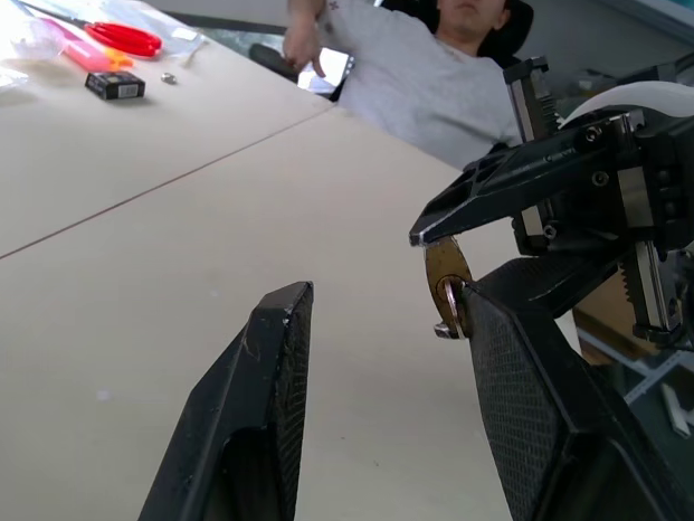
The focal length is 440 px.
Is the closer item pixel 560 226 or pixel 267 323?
pixel 267 323

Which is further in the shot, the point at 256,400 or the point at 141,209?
the point at 141,209

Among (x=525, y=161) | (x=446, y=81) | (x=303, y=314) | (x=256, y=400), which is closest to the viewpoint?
(x=256, y=400)

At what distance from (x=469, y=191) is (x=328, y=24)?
91.7 centimetres

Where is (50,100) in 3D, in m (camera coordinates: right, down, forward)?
(-0.260, -0.141, 0.382)

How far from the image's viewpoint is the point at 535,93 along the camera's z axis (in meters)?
0.156

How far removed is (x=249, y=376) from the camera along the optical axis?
2.56 inches

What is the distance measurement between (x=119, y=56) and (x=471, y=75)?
0.665m

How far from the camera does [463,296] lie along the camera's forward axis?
0.112m

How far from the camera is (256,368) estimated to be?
6.6 centimetres

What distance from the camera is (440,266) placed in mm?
116

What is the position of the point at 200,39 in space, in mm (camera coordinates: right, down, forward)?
(-226, -341, 675)

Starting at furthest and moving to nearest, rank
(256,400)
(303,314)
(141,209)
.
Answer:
(141,209) > (303,314) > (256,400)

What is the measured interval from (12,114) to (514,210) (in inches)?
15.64

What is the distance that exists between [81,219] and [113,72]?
10.08 inches

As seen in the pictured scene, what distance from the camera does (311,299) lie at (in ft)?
0.335

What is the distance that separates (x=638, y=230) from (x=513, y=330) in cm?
9.8

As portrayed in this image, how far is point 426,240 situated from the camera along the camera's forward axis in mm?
107

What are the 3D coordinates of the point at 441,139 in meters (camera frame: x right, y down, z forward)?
(0.194, -0.248, 0.902)

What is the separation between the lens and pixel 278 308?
0.256 ft

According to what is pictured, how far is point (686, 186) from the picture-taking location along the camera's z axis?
132mm

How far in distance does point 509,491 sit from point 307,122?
22.13 inches
